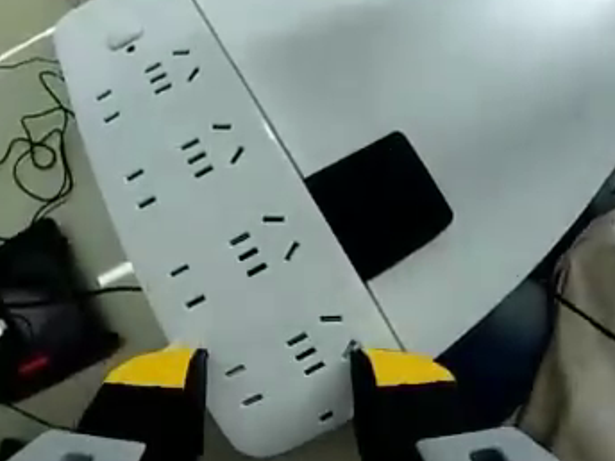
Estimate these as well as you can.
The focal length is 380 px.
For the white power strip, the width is 0.071m.
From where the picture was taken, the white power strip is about 0.130m away.
